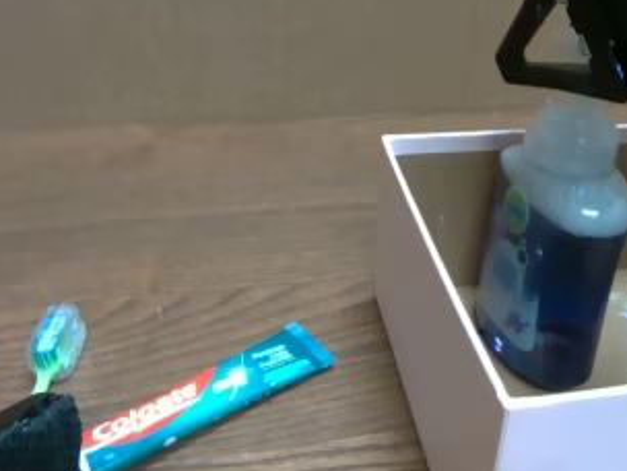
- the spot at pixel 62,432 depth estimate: 98 mm
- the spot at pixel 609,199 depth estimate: 277 mm
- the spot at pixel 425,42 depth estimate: 593 mm
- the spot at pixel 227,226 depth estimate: 466 mm
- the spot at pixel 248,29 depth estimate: 572 mm
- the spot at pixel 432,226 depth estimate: 370 mm
